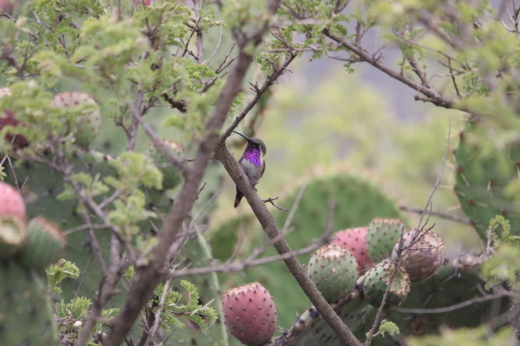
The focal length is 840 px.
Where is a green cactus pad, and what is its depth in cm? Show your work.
Pixel: (304, 232)
Endpoints: (223, 279), (378, 185)
Span in the image = sqrt((378 - 223)^2 + (279 - 185)^2) = 181 px
Real span ≈ 27.9 cm
Depth = focal length * real span / span in the image = 840 * 27.9 / 181 = 129.5 cm
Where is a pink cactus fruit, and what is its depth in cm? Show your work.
Pixel: (86, 121)
Endpoints: (68, 92), (94, 138)
Span in the image = sqrt((94 - 68)^2 + (138 - 92)^2) = 53 px
Real span ≈ 5.7 cm
Depth = focal length * real span / span in the image = 840 * 5.7 / 53 = 90.3 cm
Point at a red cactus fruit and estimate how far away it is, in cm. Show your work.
Pixel: (354, 246)
Endpoints: (345, 229), (368, 268)
Span in the image = sqrt((368 - 345)^2 + (268 - 229)^2) = 45 px
Real span ≈ 5.2 cm
Depth = focal length * real span / span in the image = 840 * 5.2 / 45 = 97.1 cm
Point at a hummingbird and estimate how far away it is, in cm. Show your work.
Pixel: (251, 162)
Endpoints: (235, 207), (257, 138)
Span in the image = sqrt((257 - 235)^2 + (207 - 138)^2) = 72 px
Real span ≈ 9.0 cm
Depth = focal length * real span / span in the image = 840 * 9.0 / 72 = 105.0 cm
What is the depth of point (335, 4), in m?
0.727
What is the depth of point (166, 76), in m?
0.665
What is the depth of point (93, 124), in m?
0.962
